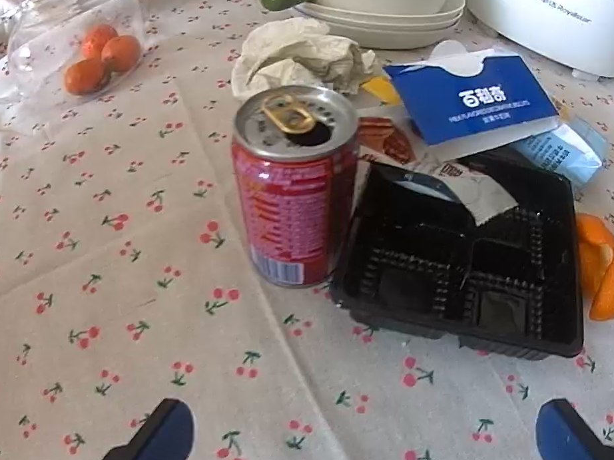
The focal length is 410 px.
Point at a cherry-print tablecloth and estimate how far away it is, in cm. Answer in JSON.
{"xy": [115, 269], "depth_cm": 19.4}
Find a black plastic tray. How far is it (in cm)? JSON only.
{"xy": [463, 269], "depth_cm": 19.8}
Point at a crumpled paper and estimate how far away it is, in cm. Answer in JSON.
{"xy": [300, 57], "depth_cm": 25.0}
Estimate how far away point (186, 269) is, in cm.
20.0
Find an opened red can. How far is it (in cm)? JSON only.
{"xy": [293, 196], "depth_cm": 14.6}
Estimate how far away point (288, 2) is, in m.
0.264
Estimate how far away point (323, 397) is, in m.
0.177
